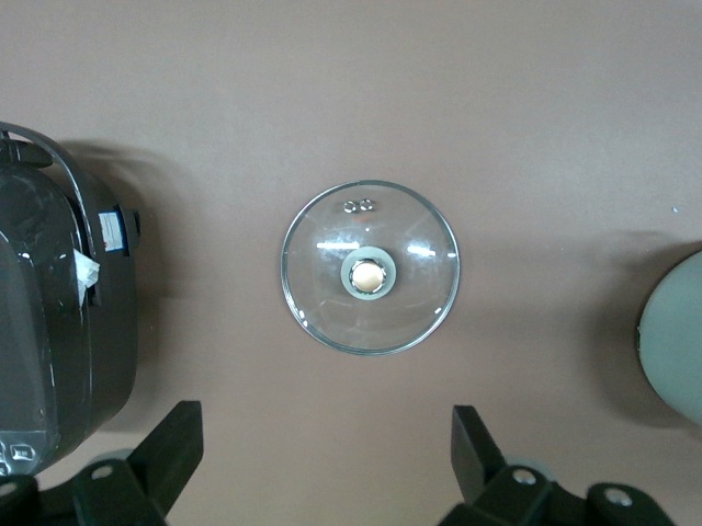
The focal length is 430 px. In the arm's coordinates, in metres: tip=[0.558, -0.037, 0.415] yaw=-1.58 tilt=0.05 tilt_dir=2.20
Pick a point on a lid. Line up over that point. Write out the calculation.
Lid: pixel (371, 267)
Going straight down, the gripper lands at: (358, 282)
Offset right in the picture ≈ 0.016 m
Offset up in the picture ≈ 0.019 m
Picture right, in the arm's axes = (cos(yaw), sin(yaw)) = (cos(-1.58), sin(-1.58)) = (-0.009, -1.000)
Picture up, in the arm's axes = (-sin(yaw), cos(yaw)) = (1.000, -0.009)
Move = offset right * picture right + offset up * picture up = 0.016 * (-0.009, -1.000) + 0.019 * (1.000, -0.009) = (0.019, -0.016) m
Goal = tip + move = (0.558, -0.037) + (0.019, -0.016) = (0.577, -0.053) m
Length of the move = sqrt(0.019^2 + (-0.016)^2) = 0.025 m
Lined up already (within 0.02 m)? 0.025 >= 0.02, so no
